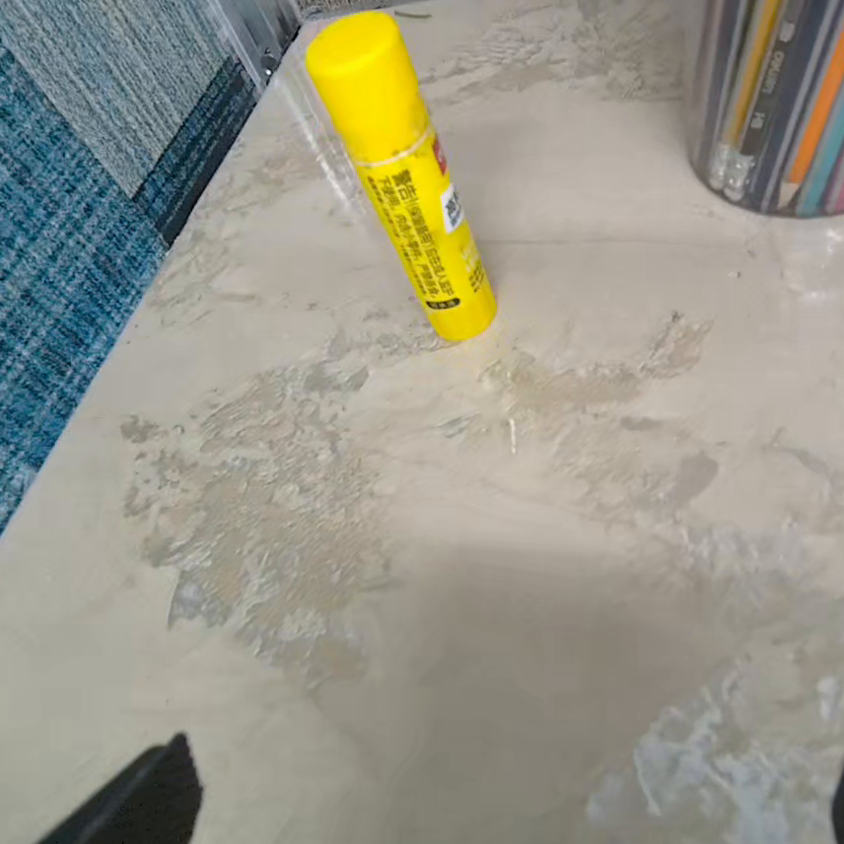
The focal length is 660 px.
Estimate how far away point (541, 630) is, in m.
0.170
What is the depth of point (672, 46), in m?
0.289
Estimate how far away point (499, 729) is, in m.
0.160
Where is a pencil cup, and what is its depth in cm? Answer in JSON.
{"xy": [827, 21], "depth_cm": 17.3}
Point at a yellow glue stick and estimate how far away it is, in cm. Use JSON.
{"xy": [402, 175], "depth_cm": 17.6}
